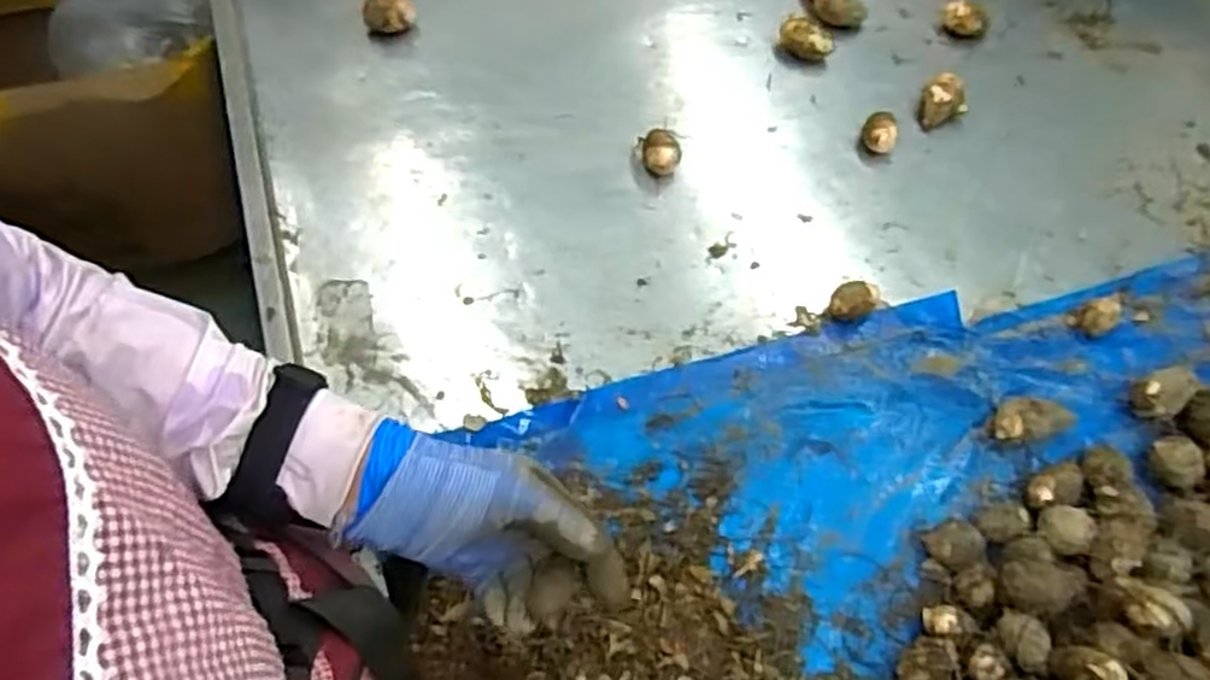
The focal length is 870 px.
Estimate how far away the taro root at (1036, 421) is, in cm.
70.1
